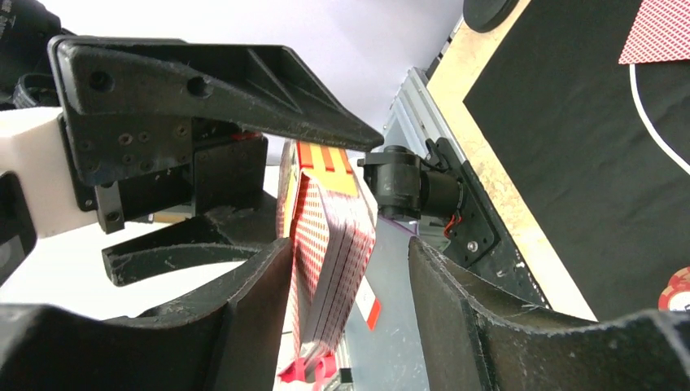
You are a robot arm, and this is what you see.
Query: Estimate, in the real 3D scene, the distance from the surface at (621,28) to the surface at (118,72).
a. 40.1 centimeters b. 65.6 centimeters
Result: a. 40.1 centimeters
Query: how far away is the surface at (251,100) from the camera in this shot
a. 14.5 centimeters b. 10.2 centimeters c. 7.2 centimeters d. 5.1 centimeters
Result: a. 14.5 centimeters
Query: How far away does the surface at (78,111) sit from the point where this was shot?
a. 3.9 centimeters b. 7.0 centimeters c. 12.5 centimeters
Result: c. 12.5 centimeters
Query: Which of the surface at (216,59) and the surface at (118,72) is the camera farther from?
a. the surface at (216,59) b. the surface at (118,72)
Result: a. the surface at (216,59)
